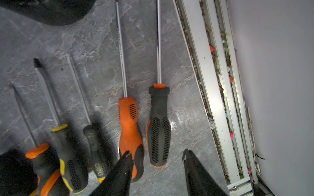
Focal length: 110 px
At what distance from the camera does the point at (224, 109) appear in centimetres?
19.0
Which of the screwdriver at (158, 127) and the point at (277, 190) is at the greater distance from the camera?
point at (277, 190)
Compare the depth of the point at (161, 31) and the point at (266, 177). Which is farther?
point at (266, 177)
which one is more distant the point at (156, 26) or the point at (285, 114)
point at (285, 114)
i need the depth for the point at (159, 115)
Give it in centimetres.
12.4
What's the length of the vector from the screwdriver at (158, 127) to the point at (266, 177) in centimetres?
32.5
